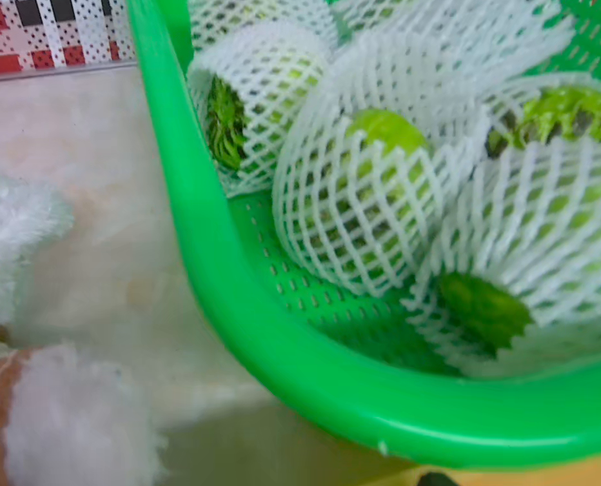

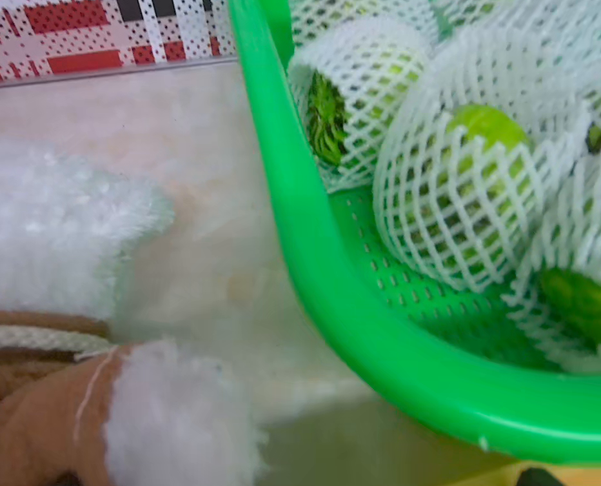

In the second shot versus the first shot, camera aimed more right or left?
left

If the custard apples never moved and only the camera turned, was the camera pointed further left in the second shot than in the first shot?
yes

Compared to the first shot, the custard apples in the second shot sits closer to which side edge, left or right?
right

